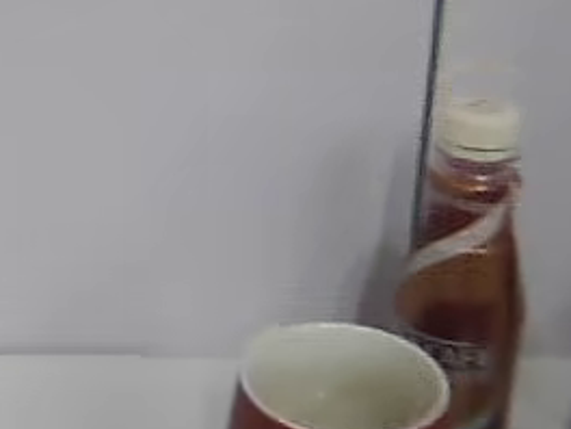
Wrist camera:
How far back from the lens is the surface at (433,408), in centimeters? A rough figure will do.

40 centimeters

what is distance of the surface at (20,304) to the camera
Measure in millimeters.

568 millimeters

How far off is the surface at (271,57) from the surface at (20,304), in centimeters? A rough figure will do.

19 centimeters

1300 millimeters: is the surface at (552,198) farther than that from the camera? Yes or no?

no

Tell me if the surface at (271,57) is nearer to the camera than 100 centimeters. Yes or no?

yes

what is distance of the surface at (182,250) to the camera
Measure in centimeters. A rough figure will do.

56 centimeters

